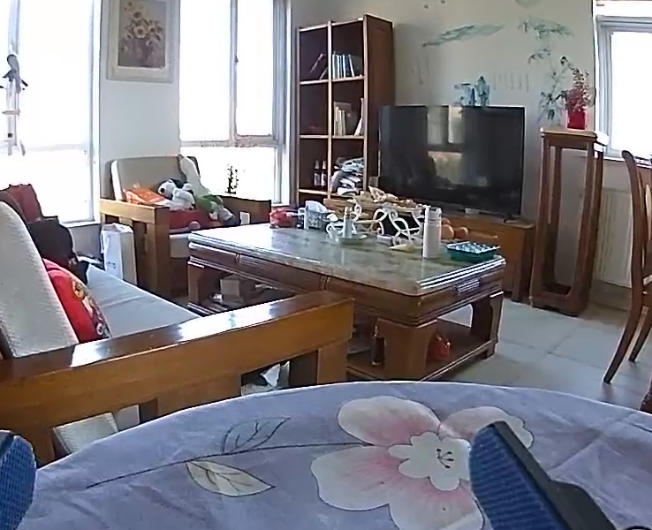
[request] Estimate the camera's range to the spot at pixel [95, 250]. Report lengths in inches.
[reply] Close to 134.9 in.
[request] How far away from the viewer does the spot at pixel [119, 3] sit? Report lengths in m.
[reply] 3.351 m.
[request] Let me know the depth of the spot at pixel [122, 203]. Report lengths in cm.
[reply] It's about 328.2 cm away.
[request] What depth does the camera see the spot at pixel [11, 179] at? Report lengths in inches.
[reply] Depth: 119.9 in.
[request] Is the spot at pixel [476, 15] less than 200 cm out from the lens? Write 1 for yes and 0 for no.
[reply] 0
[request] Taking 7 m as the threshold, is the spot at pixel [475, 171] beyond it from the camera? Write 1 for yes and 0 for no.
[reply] 0
